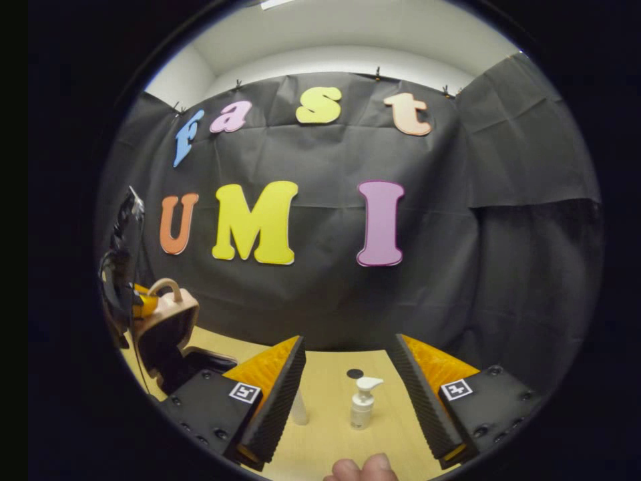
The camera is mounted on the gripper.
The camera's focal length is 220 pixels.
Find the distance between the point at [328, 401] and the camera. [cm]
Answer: 39
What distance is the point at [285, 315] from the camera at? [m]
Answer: 0.70
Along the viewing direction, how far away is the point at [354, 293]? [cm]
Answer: 68
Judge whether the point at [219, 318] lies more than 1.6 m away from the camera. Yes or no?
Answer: No.
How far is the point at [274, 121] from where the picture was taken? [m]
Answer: 0.77
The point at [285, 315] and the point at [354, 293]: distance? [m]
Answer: 0.26
